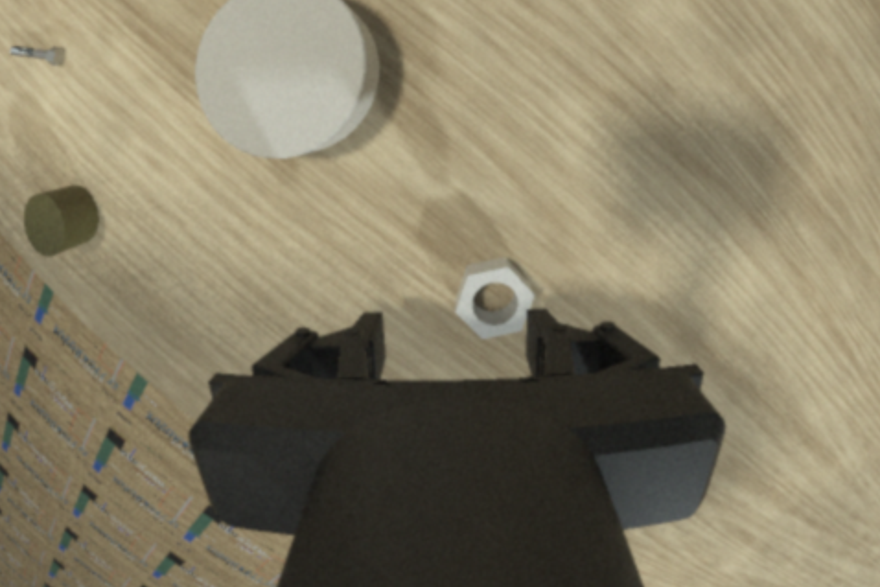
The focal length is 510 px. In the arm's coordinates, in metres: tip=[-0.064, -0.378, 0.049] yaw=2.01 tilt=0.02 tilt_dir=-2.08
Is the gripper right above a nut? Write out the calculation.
Nut: pixel (501, 317)
Spot straight below the gripper: (455, 302)
Error right in the picture ≈ 0.017 m
Error up in the picture ≈ -0.004 m
Picture right, in the arm's axes = (cos(yaw), sin(yaw)) = (cos(2.01), sin(2.01)) = (-0.425, 0.905)
Picture up, in the arm's axes = (-sin(yaw), cos(yaw)) = (-0.905, -0.425)
Move = error right × picture right + error up × picture up = 0.017 × (-0.425, 0.905) + (-0.004) × (-0.905, -0.425) = (-0.004, 0.017) m
Target = tip + move = (-0.064, -0.378) + (-0.004, 0.017) = (-0.068, -0.361) m
Length of the move = √((-0.004)² + 0.017²) = 0.017 m
Lined up (within 0.02 m)? 0.017 < 0.02, so yes
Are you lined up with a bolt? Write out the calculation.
Bolt: pixel (39, 54)
Spot straight below the gripper: (455, 302)
Error right in the picture ≈ -0.188 m
Error up in the picture ≈ 0.116 m
Picture right, in the arm's axes = (cos(yaw), sin(yaw)) = (cos(2.01), sin(2.01)) = (-0.425, 0.905)
Picture up, in the arm's axes = (-sin(yaw), cos(yaw)) = (-0.905, -0.425)
Move = error right × picture right + error up × picture up = -0.188 × (-0.425, 0.905) + 0.116 × (-0.905, -0.425) = (-0.025, -0.219) m
Target = tip + move = (-0.064, -0.378) + (-0.025, -0.219) = (-0.089, -0.597) m
Length of the move = √((-0.025)² + (-0.219)²) = 0.220 m
Lined up (within 0.02 m)? 0.220 ≥ 0.02, so no
